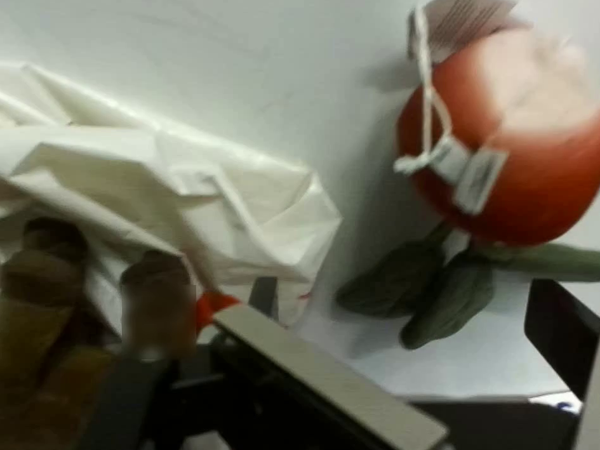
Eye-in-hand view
the surface at (285, 367) distance from the surface at (393, 273): 17.8 cm
the surface at (285, 367) depth from viewpoint: 9.2 cm
depth to the surface at (393, 273): 26.1 cm
